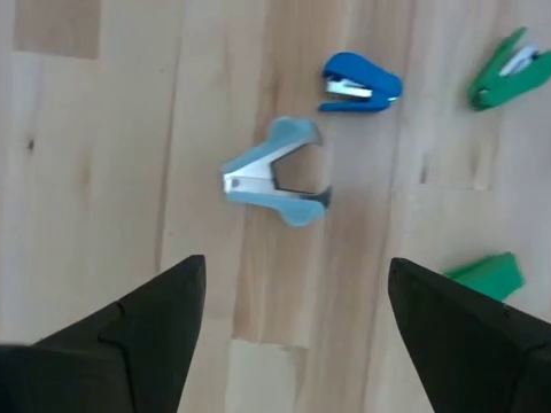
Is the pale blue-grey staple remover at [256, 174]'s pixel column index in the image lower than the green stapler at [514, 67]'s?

yes

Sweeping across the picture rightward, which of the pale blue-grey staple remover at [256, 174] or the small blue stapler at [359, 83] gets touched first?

the pale blue-grey staple remover

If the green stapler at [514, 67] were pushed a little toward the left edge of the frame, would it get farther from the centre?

no

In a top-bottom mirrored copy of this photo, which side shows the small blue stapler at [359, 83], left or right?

right

